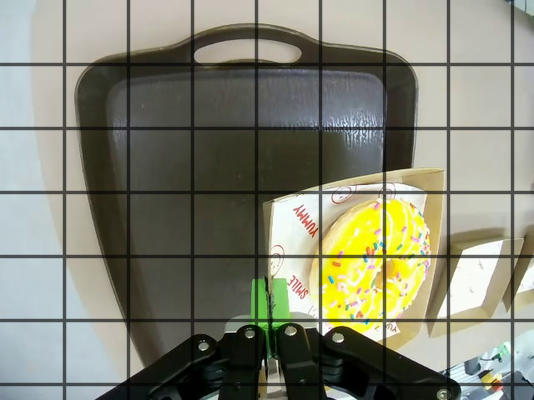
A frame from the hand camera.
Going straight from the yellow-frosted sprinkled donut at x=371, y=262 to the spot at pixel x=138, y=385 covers 13.6 centimeters.
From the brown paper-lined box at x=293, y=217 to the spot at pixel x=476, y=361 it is 88.9 centimeters.
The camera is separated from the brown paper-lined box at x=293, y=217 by 15.1 centimeters.
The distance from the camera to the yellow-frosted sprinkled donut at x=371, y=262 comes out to 16.4 centimeters.
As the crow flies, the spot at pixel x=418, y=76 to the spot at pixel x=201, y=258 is 27.8 centimeters.
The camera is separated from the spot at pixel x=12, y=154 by 23.6 centimeters.
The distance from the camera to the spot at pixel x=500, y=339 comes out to 42.9 centimeters.
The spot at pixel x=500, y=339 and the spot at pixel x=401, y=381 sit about 60.0 centimeters from each other.
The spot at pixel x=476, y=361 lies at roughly 63.6 centimeters from the camera.
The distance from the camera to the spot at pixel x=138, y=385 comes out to 7.4 centimeters.
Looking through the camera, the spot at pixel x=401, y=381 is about 7.2 centimeters away.
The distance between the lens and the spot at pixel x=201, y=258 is 29.0 centimeters.
